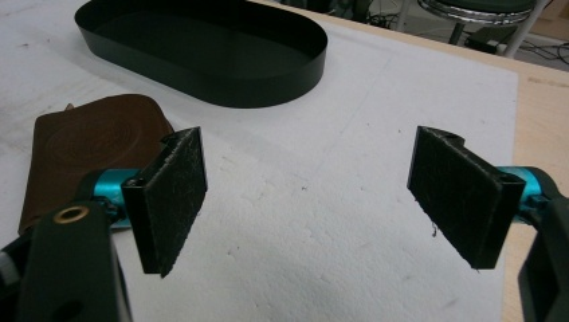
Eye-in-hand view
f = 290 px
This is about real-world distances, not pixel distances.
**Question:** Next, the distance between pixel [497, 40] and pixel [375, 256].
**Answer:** 206.9 cm

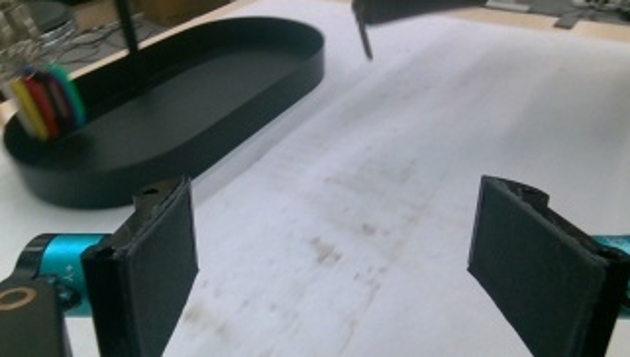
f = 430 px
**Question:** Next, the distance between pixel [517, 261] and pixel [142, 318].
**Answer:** 7.6 cm

